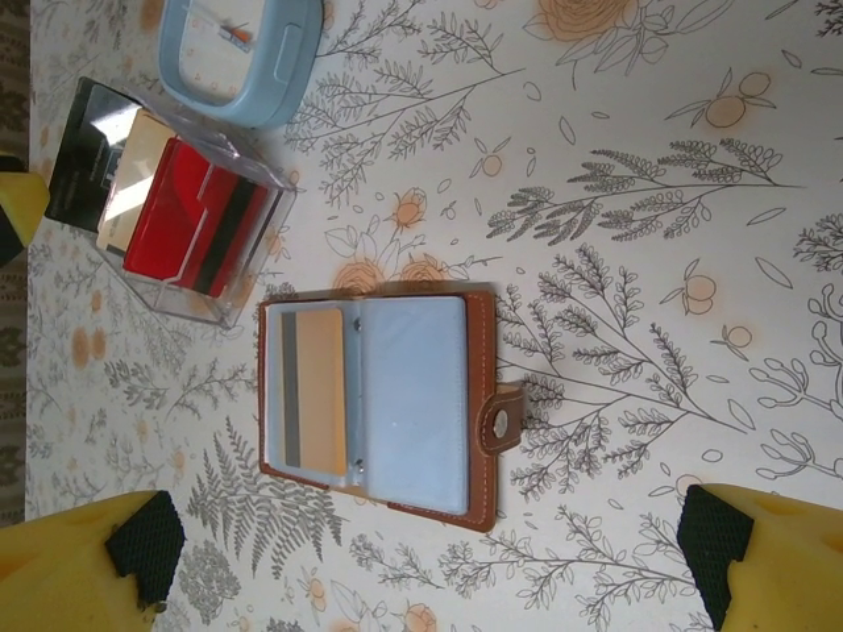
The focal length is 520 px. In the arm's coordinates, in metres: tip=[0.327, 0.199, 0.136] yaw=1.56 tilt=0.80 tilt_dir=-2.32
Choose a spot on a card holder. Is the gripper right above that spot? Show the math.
Card holder: pixel (431, 421)
Going straight down, the gripper lands at: (626, 425)
Offset right in the picture ≈ -0.082 m
Offset up in the picture ≈ -0.003 m
Picture right, in the arm's axes = (cos(yaw), sin(yaw)) = (cos(1.56), sin(1.56)) = (0.011, 1.000)
Picture up, in the arm's axes = (-sin(yaw), cos(yaw)) = (-1.000, 0.011)
Move = offset right · picture right + offset up · picture up = -0.082 · (0.011, 1.000) + (-0.003) · (-1.000, 0.011) = (0.002, -0.082) m
New position = tip + move = (0.327, 0.199) + (0.002, -0.082) = (0.329, 0.117) m
Distance to move = √(0.002² + (-0.082)²) = 0.082 m
Lined up (within 0.02 m)? 0.082 ≥ 0.02, so no
